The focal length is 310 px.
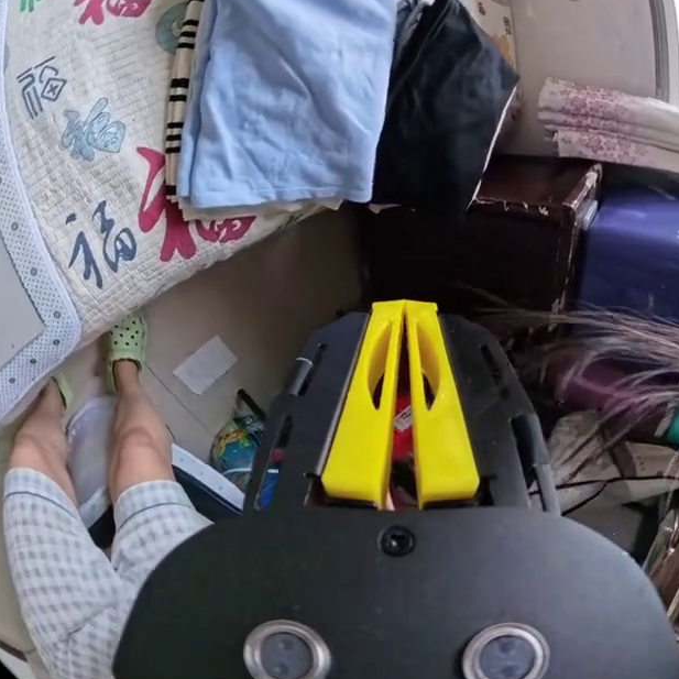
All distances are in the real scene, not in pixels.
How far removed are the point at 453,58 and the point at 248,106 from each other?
361 millimetres

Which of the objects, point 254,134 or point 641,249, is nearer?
point 254,134

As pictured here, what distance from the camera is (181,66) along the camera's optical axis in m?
0.291

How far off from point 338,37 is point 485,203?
1.679 feet

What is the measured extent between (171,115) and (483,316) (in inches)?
34.77

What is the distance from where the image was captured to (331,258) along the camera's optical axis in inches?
49.59

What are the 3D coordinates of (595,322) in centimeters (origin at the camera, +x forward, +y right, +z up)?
(59.9, 63.5, 2.3)

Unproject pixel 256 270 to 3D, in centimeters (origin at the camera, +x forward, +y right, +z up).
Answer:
(108.9, -30.2, 24.0)

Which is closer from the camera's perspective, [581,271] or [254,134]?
[254,134]

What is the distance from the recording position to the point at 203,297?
1.003 m

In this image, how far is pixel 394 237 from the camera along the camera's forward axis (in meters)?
1.008

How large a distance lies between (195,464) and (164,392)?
424 mm

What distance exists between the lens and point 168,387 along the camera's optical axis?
3.379 ft

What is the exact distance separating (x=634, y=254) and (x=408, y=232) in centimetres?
66.4

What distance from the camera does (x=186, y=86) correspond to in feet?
1.006

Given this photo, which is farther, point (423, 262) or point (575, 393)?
point (423, 262)

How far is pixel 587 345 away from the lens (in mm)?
643

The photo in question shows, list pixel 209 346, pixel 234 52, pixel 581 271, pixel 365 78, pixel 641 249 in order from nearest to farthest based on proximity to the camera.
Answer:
pixel 234 52 → pixel 365 78 → pixel 641 249 → pixel 581 271 → pixel 209 346

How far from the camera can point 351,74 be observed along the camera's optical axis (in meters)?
0.337

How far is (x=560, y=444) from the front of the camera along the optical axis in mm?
642

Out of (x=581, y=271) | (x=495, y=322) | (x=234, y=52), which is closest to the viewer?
(x=234, y=52)

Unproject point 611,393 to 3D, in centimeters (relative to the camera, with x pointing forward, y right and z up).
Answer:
(61.1, 70.7, -17.3)

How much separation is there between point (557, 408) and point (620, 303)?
351 millimetres
